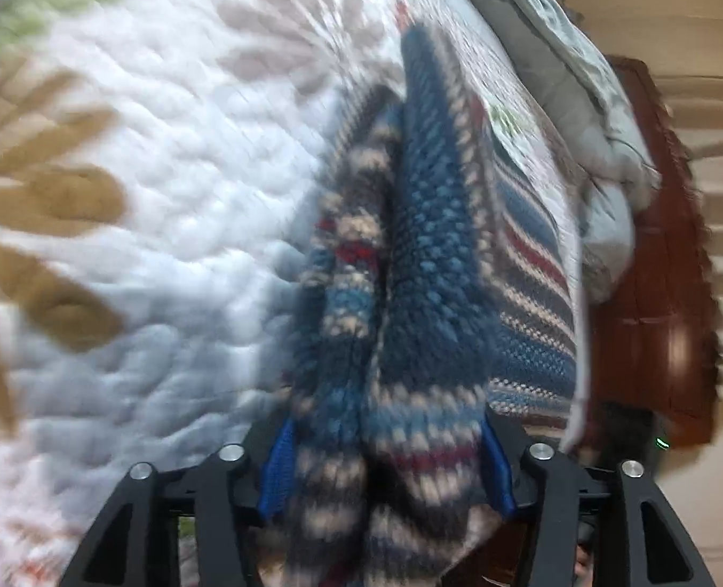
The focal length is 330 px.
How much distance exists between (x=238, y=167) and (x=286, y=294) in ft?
0.179

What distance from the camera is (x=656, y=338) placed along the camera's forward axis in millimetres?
768

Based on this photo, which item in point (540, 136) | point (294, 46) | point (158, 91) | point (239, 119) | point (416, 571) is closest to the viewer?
point (416, 571)

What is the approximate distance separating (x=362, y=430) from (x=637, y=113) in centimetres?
165.6

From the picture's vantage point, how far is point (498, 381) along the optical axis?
0.114 meters

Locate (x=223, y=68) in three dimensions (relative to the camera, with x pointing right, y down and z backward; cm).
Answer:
(-6.2, -9.8, -10.8)

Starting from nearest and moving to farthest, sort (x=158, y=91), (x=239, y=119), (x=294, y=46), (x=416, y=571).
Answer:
(x=416, y=571) < (x=158, y=91) < (x=239, y=119) < (x=294, y=46)

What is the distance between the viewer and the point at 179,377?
0.093m

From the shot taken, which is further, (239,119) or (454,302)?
(239,119)

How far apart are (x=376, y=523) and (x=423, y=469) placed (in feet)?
0.071

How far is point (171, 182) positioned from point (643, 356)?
1256 mm

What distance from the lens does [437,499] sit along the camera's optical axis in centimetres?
6.6

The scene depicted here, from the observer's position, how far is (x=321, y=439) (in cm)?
7.7

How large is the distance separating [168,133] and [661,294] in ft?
4.237

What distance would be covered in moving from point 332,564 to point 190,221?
0.116 meters

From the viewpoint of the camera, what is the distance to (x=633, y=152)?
63.4 centimetres

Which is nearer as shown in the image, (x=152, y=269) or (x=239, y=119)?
(x=152, y=269)

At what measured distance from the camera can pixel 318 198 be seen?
0.464 feet

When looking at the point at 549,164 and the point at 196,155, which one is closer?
the point at 196,155

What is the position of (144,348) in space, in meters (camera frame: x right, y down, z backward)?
(-0.069, 0.017, -0.086)

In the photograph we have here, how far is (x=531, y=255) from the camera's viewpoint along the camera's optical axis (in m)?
0.152

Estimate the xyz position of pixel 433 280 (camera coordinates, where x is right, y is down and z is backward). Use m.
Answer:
(0.017, -0.003, -0.077)

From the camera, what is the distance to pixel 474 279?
0.252 feet
